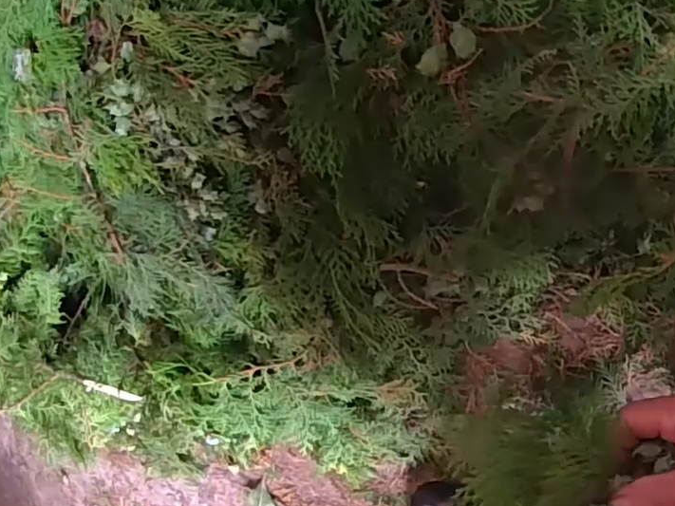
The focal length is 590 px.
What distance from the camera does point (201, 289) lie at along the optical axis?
0.502 meters

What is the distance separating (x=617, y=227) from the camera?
0.406m

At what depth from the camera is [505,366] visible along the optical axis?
1.606 feet

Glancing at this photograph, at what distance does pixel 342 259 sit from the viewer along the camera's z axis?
1.393 feet

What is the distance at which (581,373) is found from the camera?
449mm

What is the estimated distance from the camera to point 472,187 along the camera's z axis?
1.292 ft

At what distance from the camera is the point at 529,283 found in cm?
44.9

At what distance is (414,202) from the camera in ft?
1.340

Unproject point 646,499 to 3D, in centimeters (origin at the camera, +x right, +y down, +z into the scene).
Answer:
(14.9, 12.4, 24.2)

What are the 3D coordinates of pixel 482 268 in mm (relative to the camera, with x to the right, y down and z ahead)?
(107, 11, 420)

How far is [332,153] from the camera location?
36.8 centimetres

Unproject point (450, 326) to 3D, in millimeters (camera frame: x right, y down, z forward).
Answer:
(96, 62, 486)
